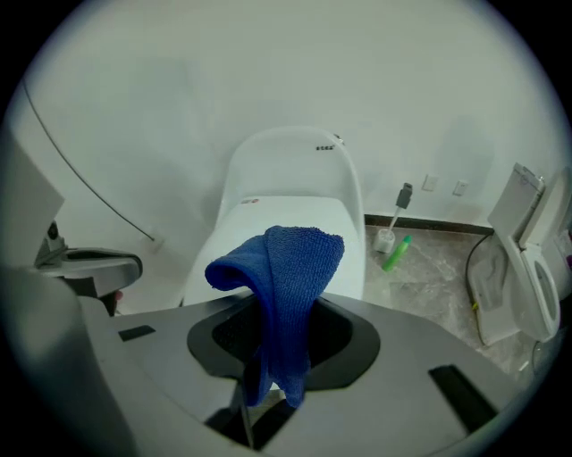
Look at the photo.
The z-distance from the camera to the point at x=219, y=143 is 66.5 cm.
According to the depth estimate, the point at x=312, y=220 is 31.3 cm from the camera.
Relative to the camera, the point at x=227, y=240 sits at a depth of 32.3 cm.
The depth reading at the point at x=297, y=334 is 7.7 cm.
